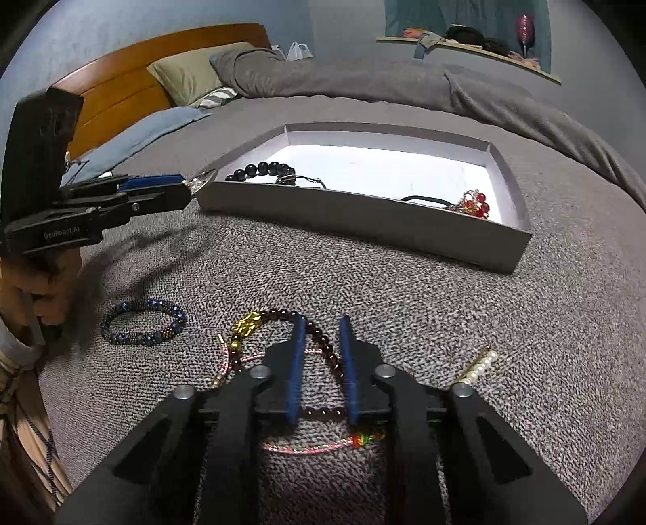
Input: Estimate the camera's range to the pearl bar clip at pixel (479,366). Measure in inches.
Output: Roughly 3.6 inches from the viewpoint.
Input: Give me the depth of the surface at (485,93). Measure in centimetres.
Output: Its depth is about 40.8 centimetres.
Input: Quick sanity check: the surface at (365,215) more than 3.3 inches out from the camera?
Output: yep
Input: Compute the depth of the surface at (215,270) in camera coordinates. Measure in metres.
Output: Roughly 0.163 metres.
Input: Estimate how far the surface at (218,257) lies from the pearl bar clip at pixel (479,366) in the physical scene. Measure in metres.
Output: 0.178 metres
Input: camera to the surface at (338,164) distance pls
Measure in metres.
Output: It's about 0.270 metres away.
